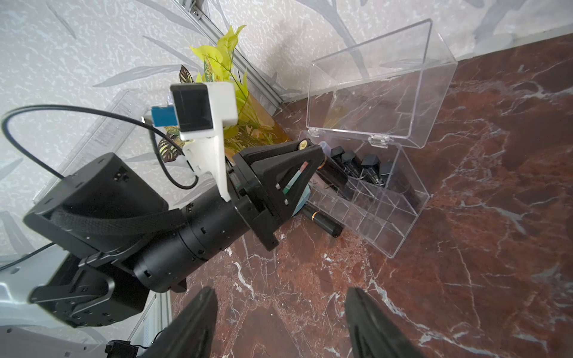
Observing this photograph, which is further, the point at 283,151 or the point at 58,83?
the point at 58,83

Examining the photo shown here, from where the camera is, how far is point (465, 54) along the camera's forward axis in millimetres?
318

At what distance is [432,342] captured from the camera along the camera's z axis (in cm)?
18.7

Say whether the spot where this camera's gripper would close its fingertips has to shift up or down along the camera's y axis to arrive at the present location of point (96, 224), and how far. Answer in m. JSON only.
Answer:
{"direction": "up", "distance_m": 0.023}

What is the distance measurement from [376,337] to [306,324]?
249 mm

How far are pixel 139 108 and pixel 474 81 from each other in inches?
29.87

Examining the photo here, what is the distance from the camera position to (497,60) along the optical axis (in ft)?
0.881

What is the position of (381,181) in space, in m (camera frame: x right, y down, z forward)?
(0.125, 0.002, 0.245)

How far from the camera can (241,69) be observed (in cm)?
70.0

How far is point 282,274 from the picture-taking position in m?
0.351

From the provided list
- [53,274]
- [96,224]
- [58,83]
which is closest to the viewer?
[96,224]

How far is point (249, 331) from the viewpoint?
342 millimetres

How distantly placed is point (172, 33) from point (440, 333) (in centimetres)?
84.1

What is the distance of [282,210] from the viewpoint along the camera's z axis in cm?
20.2

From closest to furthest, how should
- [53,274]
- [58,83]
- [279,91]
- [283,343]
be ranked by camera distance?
[53,274]
[283,343]
[58,83]
[279,91]

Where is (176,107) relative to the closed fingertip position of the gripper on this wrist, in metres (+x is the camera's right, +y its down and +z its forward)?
(-0.074, -0.099, 0.049)

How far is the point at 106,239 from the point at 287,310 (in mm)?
256

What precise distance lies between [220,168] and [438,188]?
0.836 ft

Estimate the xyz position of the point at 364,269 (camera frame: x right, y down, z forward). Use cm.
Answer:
(10.9, 10.7, 25.9)

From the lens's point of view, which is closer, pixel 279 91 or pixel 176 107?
pixel 176 107

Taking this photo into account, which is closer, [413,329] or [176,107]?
[176,107]

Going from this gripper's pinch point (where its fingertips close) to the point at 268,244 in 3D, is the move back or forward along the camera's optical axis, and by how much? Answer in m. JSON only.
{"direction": "forward", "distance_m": 0.091}

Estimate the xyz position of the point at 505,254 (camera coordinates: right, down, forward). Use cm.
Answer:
(20.4, 6.3, 18.2)

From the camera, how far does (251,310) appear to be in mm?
361

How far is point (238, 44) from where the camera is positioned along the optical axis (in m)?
0.649

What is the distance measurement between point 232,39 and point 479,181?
452 millimetres

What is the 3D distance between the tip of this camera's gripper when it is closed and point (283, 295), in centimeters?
26.4
